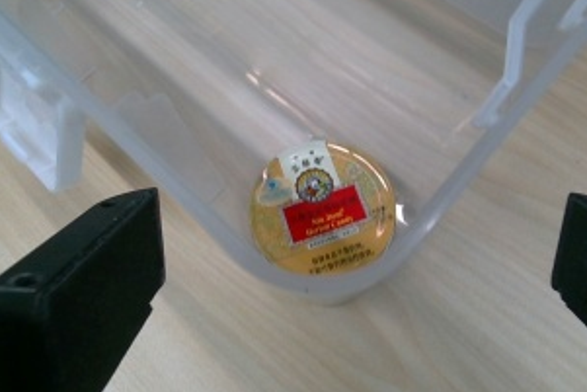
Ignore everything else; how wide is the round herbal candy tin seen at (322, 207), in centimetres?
6.8 centimetres.
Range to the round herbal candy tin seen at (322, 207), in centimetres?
20.3 centimetres.
